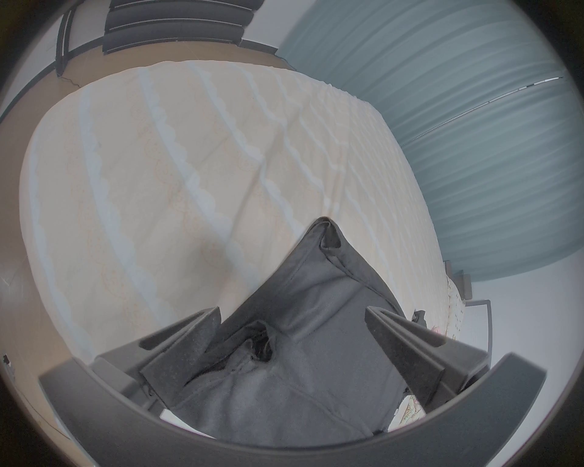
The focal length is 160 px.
* **range pixel (412,167) to pixel (258,237) (cm):** 153.8
* **depth of pixel (258,237) (cm):** 15.1
* **pixel (249,104)/pixel (376,302) closer to camera:** pixel (249,104)
* **pixel (159,309) distance from pixel (249,104) (cm):** 26.4
* **depth of pixel (412,167) (cm):** 109.4
* **pixel (159,309) z distance from camera (cm):** 8.9
* **pixel (203,333) depth value (cm):** 7.0
